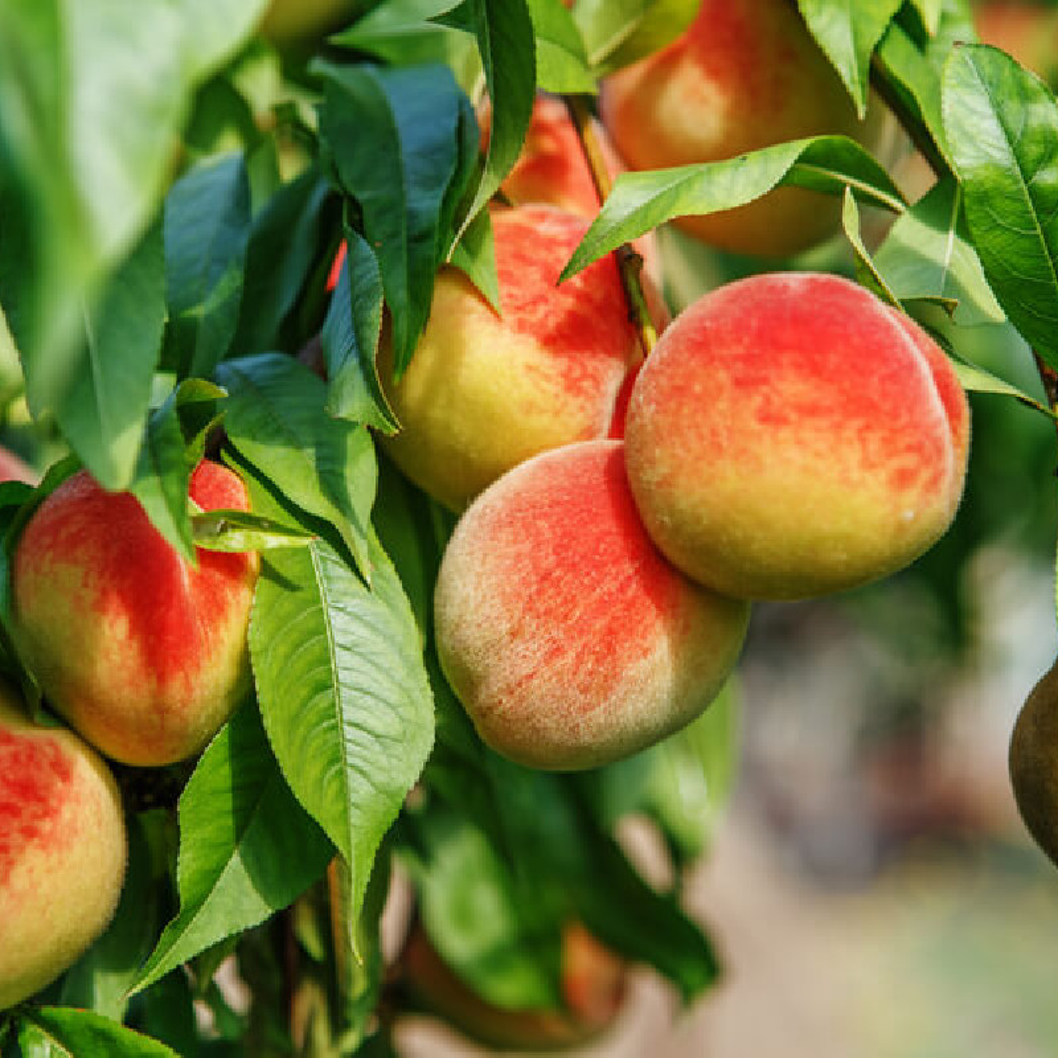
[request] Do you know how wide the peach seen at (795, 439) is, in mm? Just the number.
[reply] 69
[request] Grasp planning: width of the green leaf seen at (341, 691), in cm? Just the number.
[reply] 3.4
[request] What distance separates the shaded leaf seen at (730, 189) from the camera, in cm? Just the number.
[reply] 45.6
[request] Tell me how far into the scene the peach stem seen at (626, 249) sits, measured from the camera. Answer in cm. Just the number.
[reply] 49.1
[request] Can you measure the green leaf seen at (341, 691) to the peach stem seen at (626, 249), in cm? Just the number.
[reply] 12.4
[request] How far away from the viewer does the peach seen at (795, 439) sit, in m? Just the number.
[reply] 0.428
